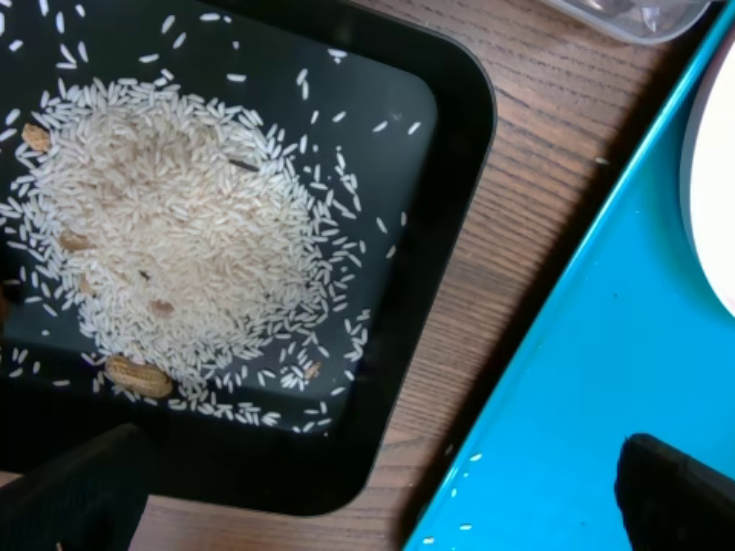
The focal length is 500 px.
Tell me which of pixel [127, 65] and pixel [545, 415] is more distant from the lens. pixel [545, 415]
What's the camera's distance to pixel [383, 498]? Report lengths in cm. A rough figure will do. ~25 centimetres
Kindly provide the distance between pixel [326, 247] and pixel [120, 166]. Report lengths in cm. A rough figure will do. ~8 centimetres
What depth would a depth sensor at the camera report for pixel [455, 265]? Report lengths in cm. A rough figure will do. ~21 centimetres
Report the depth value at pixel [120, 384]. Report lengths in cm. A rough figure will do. ~22 centimetres
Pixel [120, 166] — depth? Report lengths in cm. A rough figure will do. ~18 centimetres
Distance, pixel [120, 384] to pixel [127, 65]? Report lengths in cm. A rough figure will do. ~13 centimetres
